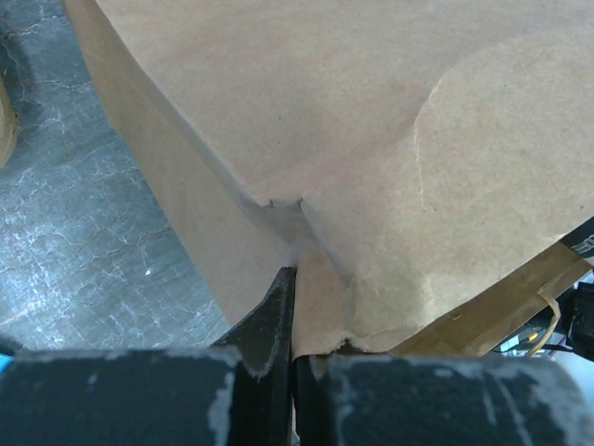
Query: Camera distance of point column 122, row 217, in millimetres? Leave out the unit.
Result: 328
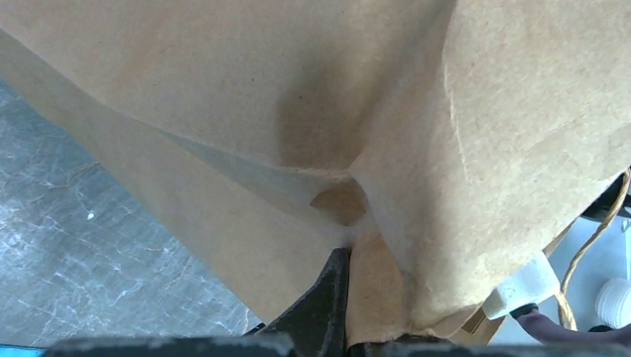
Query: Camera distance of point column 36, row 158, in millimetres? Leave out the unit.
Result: 294
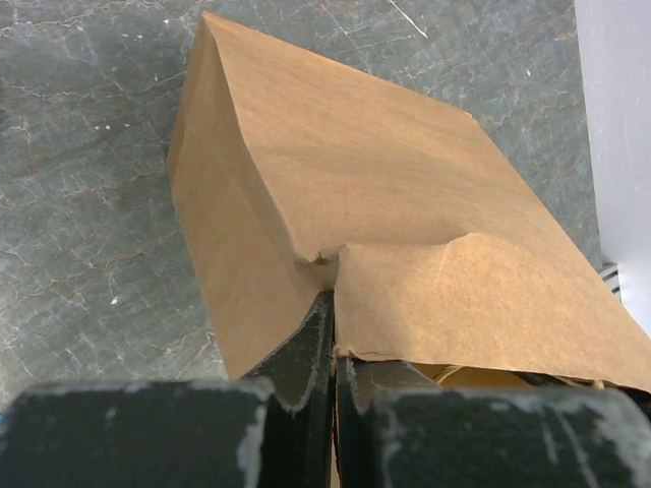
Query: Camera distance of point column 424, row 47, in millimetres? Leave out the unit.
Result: 509
